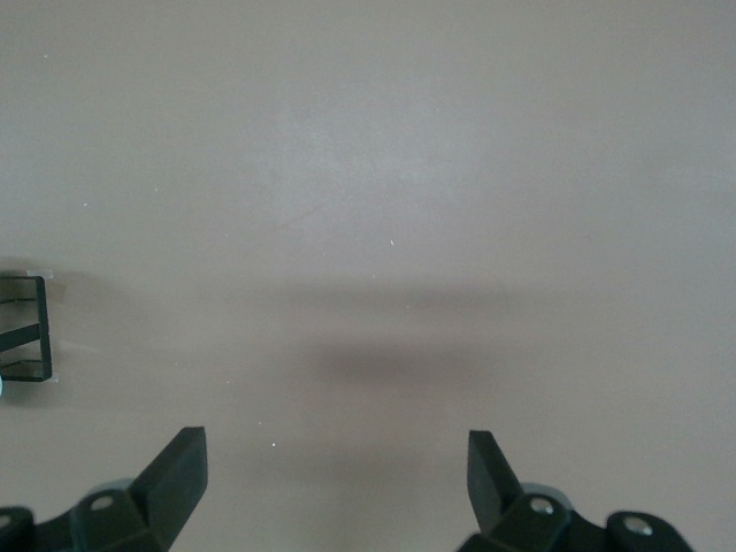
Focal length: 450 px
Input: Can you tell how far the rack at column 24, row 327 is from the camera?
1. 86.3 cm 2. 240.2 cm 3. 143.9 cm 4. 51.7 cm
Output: 4
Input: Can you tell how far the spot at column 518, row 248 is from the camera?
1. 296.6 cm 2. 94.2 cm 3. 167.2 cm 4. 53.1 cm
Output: 4
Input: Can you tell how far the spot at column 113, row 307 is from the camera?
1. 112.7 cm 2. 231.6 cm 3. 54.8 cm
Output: 3
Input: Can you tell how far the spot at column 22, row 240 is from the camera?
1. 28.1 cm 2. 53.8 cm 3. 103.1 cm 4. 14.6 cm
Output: 2
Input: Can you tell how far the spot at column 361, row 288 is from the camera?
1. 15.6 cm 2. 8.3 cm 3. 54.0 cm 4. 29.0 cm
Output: 3
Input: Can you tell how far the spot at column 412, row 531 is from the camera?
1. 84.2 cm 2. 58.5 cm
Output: 2
